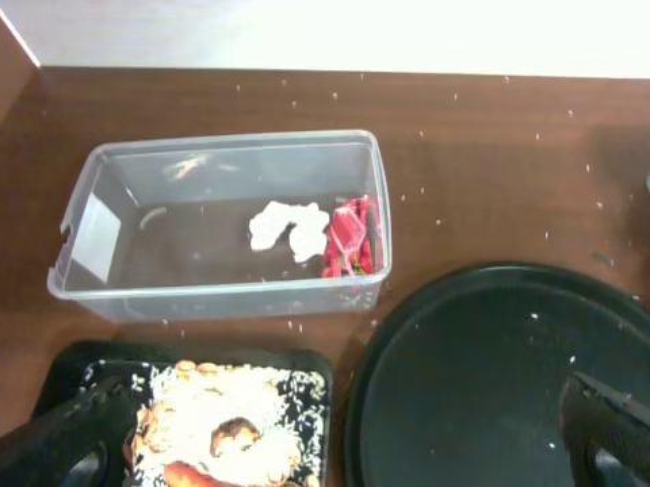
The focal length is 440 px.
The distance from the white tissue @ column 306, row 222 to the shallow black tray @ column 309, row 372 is 6.8 inches.
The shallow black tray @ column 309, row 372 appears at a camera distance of 17.6 inches.
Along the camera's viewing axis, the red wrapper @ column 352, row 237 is 20.3 inches out.
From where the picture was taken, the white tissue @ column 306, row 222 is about 20.6 inches away.
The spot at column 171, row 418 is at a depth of 16.9 inches.
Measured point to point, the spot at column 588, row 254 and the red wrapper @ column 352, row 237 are 10.9 inches apart.
